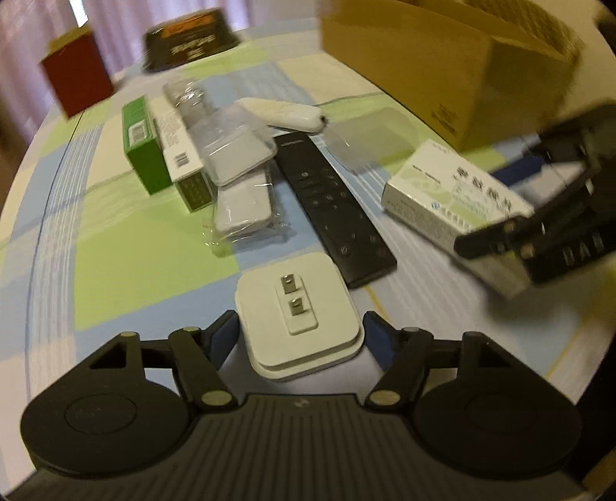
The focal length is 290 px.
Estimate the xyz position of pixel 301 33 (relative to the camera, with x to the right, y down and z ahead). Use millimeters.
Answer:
(-1, -452, 488)

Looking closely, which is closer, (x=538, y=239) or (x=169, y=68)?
(x=538, y=239)

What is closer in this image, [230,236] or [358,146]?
[230,236]

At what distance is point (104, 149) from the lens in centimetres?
29.4

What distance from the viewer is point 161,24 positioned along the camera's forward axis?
38.4cm

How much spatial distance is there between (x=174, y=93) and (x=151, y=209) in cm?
12.0

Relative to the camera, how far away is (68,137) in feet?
1.10

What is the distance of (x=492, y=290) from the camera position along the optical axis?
169 millimetres

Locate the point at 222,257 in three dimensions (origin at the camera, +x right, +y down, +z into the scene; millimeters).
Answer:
(-56, 8, 196)

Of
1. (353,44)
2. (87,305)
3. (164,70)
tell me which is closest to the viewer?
(87,305)

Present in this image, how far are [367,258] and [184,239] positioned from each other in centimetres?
13.4

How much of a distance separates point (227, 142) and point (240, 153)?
2.2 centimetres

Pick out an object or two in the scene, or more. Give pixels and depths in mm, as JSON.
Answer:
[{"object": "white plug adapter", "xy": [300, 308], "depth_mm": 135}]

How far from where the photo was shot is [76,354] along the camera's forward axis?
15.4 centimetres

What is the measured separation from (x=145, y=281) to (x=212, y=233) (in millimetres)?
64

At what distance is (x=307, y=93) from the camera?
12.71 inches

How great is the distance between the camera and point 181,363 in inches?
2.93

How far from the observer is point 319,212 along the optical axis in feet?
0.64
